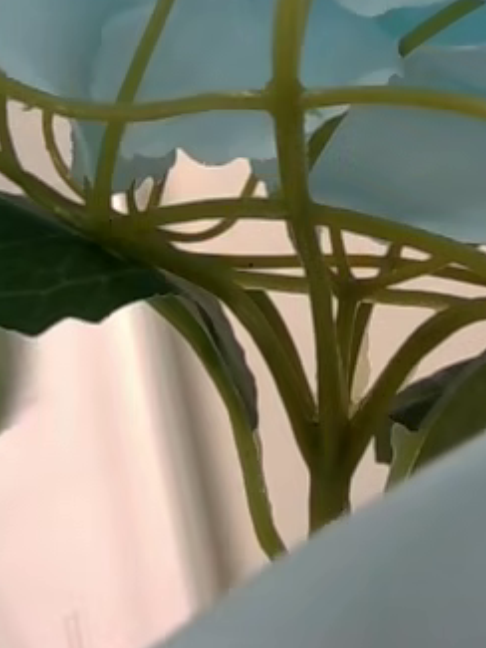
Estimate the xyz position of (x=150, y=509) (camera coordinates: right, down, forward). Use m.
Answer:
(-0.044, 0.089, 0.383)

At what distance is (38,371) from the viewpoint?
0.401 m

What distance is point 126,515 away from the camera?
38.6cm

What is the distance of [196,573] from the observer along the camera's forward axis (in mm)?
377

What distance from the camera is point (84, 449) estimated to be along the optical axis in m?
0.393

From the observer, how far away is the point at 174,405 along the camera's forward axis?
1.285 feet

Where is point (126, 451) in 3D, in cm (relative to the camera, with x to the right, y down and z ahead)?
(-5.6, 6.2, 38.8)

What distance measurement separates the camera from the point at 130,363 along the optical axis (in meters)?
0.390

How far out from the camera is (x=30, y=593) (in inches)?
15.53

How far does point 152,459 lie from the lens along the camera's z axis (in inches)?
15.16

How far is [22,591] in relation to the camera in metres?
0.395
